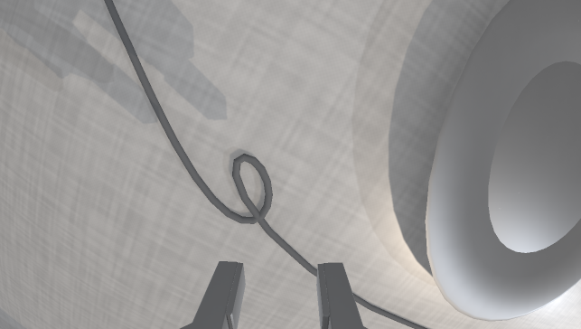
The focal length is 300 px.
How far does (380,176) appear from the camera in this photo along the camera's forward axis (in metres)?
0.16

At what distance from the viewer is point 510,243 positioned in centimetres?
17.4

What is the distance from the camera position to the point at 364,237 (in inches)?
6.78

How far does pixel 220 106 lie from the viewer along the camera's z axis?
14.7cm

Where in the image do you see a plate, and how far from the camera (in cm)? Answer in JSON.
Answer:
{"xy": [538, 151], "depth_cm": 15.2}

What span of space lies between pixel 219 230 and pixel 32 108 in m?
0.15

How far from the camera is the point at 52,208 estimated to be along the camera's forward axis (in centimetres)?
16.6

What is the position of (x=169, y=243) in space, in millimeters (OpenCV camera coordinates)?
(-74, 49, 173)

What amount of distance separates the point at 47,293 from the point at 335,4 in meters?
0.31

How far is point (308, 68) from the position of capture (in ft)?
0.47

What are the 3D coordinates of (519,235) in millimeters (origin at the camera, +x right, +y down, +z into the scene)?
(165, 52, 173)

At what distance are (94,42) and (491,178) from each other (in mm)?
244

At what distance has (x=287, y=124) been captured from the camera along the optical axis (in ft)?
0.49

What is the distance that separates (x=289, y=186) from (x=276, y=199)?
0.01m

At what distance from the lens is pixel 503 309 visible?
0.577 ft
